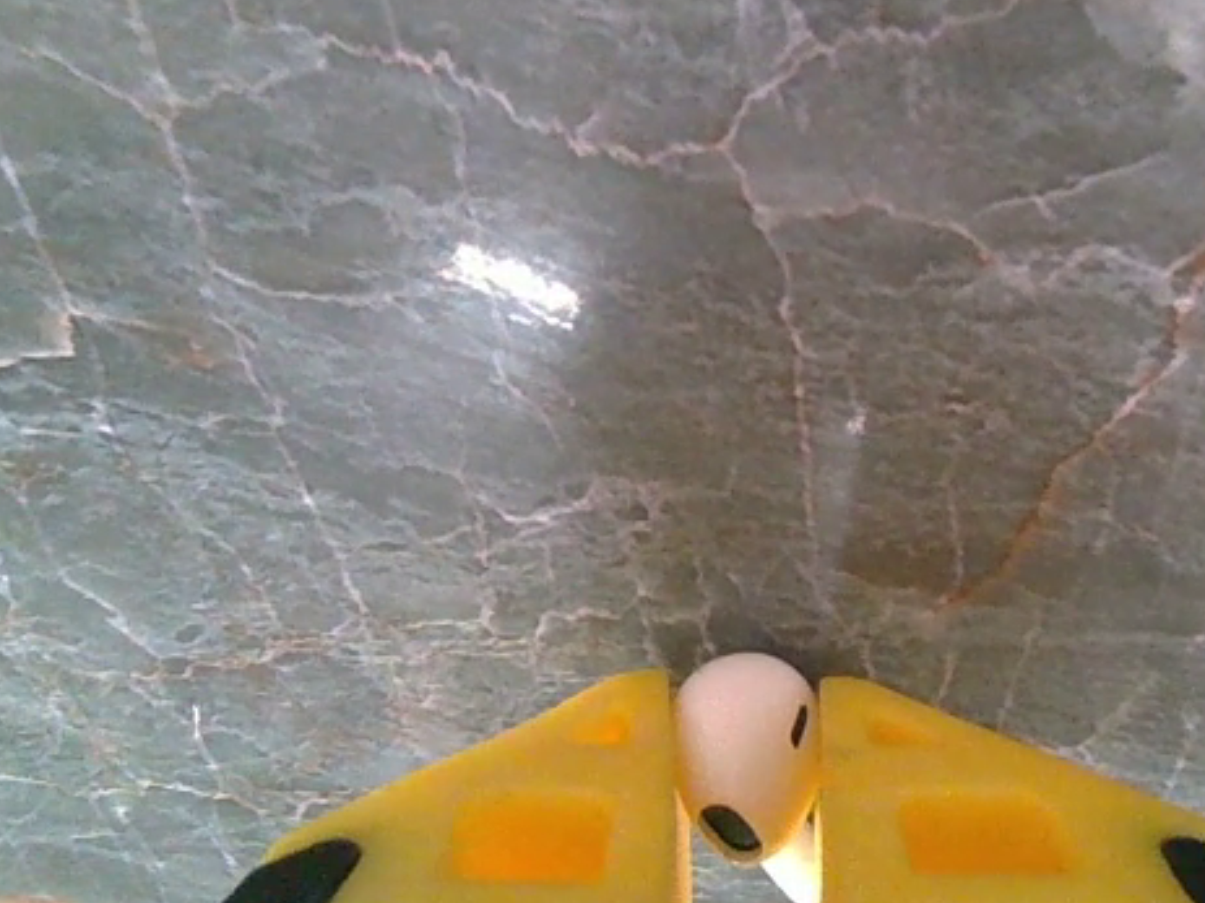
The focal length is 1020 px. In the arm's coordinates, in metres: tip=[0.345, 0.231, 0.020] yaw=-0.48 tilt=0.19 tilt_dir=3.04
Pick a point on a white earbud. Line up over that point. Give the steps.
White earbud: pixel (745, 740)
Spot straight below the gripper: (759, 728)
Gap right in the picture ≈ 0.000 m
Gap up in the picture ≈ 0.007 m
Picture right, in the arm's axes = (cos(yaw), sin(yaw)) = (cos(-0.48), sin(-0.48)) = (0.887, -0.462)
Picture up, in the arm's axes = (-sin(yaw), cos(yaw)) = (0.462, 0.887)
Move = gap right × picture right + gap up × picture up = 0.000 × (0.887, -0.462) + 0.007 × (0.462, 0.887) = (0.003, 0.006) m
New position = tip + move = (0.345, 0.231) + (0.003, 0.006) = (0.348, 0.237) m
Length of the move = √(0.003² + 0.006²) = 0.007 m
Lined up to begin with (within 0.02 m)? 0.007 < 0.02, so yes
